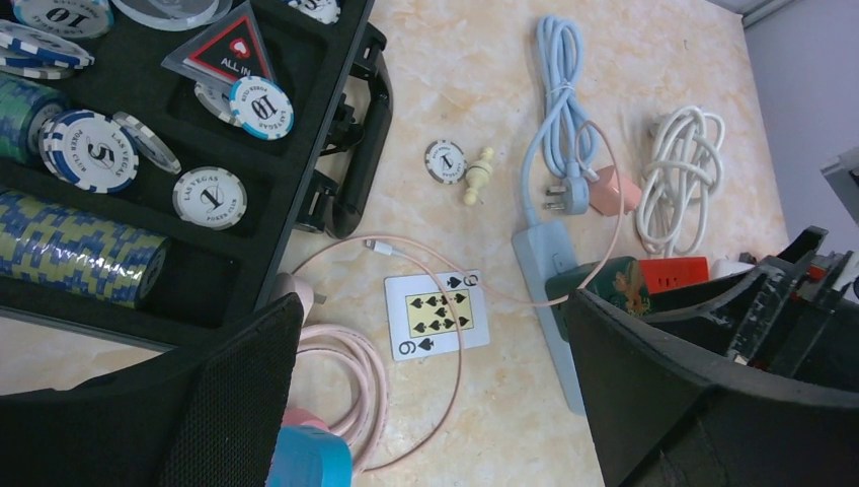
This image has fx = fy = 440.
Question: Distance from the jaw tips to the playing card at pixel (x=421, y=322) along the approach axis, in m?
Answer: 0.094m

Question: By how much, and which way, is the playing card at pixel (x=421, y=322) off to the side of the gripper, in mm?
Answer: left by 12mm

